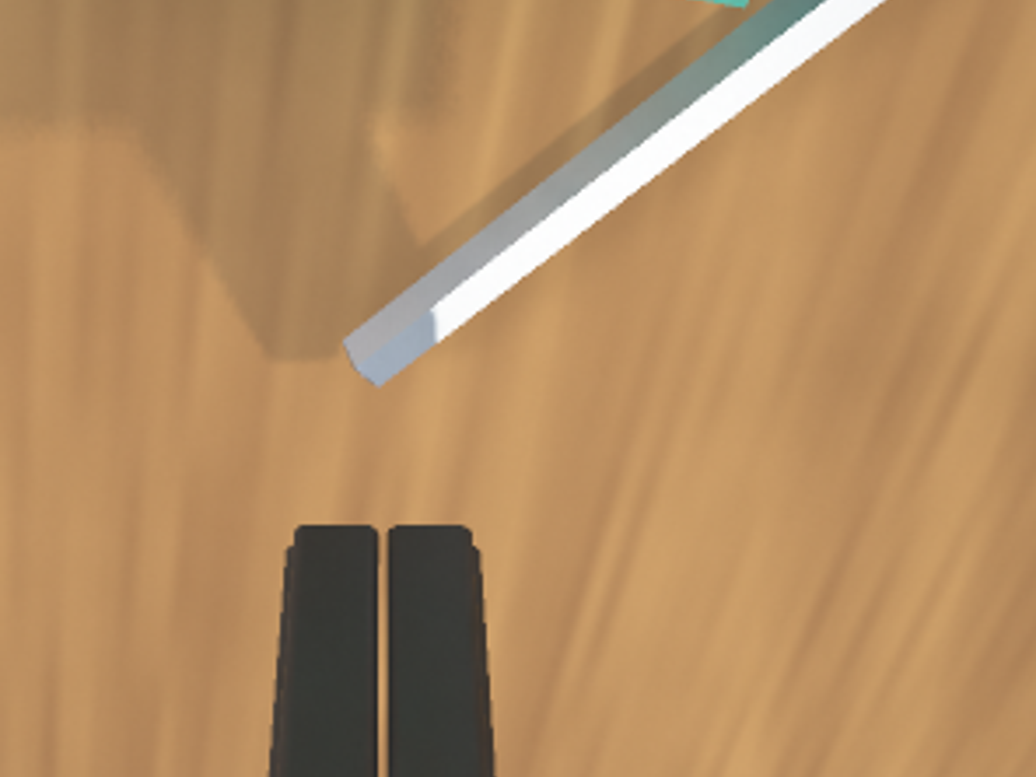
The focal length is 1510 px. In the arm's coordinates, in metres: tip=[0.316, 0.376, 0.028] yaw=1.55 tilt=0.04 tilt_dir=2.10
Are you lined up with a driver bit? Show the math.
Driver bit: pixel (764, 50)
Where the gripper would land: (374, 390)
Gap right in the image ≈ 0.031 m
Gap up in the image ≈ 0.038 m
Image right, in the arm's axes = (cos(yaw), sin(yaw)) = (cos(1.55), sin(1.55)) = (0.021, 1.000)
Image up, in the arm's axes = (-sin(yaw), cos(yaw)) = (-1.000, 0.021)
Move = gap right × image right + gap up × image up = 0.031 × (0.021, 1.000) + 0.038 × (-1.000, 0.021) = (-0.037, 0.032) m
New position = tip + move = (0.316, 0.376) + (-0.037, 0.032) = (0.279, 0.408) m
Length of the move = √((-0.037)² + 0.032²) = 0.049 m
Lined up (within 0.02 m)? 0.049 ≥ 0.02, so no
